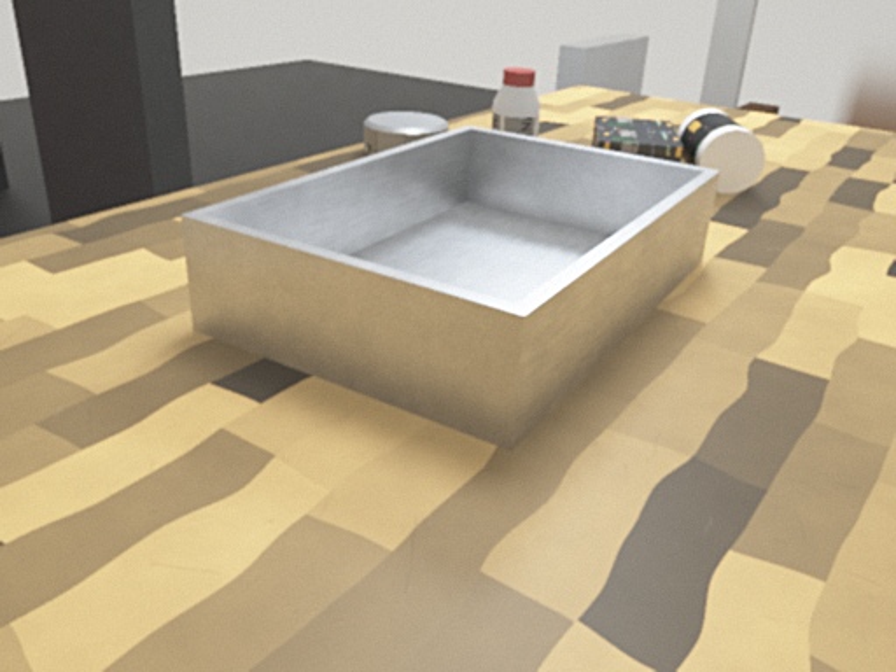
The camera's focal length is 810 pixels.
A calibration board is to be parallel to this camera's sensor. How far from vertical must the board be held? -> 27 degrees
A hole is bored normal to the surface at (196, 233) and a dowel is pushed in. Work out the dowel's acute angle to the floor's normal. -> 90 degrees
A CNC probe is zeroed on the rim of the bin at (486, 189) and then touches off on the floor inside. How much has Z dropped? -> 60mm
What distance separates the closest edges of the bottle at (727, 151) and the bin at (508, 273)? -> 177mm
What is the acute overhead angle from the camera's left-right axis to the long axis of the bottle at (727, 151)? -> 89 degrees
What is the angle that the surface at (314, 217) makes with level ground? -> 90 degrees
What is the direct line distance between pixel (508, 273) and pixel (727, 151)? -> 321mm
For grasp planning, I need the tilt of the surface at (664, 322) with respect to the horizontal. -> 0 degrees
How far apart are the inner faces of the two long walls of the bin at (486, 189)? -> 188mm
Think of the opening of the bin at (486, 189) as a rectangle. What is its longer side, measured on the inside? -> 279mm
